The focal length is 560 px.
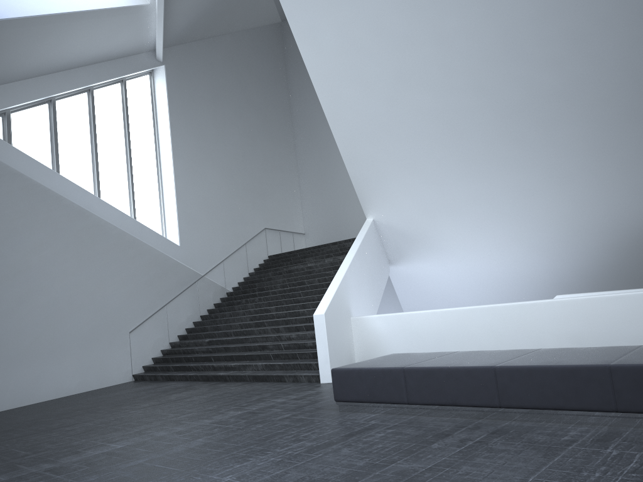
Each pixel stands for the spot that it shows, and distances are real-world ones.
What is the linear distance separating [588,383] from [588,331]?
12.9 ft

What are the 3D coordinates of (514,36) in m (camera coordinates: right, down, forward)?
(3.20, -3.40, 9.24)

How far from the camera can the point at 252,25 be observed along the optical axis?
2312 centimetres

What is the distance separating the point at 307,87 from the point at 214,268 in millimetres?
10523

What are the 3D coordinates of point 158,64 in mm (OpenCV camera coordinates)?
(-5134, -5569, 17544)

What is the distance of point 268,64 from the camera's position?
2426cm

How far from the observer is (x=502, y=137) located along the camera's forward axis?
11136 mm

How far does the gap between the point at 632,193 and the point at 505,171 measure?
8.00ft

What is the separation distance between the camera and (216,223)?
19.1 m

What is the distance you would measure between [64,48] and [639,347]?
13.3 metres

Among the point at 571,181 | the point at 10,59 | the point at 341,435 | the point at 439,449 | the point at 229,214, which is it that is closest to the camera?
the point at 439,449

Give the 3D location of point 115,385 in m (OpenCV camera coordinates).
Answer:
(-5.20, 3.64, 14.07)

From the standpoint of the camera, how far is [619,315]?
8564 millimetres

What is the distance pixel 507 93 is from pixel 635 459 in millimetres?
7502

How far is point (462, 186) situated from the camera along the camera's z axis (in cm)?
1291

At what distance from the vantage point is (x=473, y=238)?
14.3 meters

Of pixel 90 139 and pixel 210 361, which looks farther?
pixel 90 139

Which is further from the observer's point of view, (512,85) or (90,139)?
(90,139)

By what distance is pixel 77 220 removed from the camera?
13.8 m

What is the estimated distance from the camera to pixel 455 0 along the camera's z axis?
364 inches

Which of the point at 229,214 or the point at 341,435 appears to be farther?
the point at 229,214

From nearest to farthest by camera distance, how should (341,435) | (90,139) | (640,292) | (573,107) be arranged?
(341,435) → (640,292) → (573,107) → (90,139)

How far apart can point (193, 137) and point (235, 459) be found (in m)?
14.6
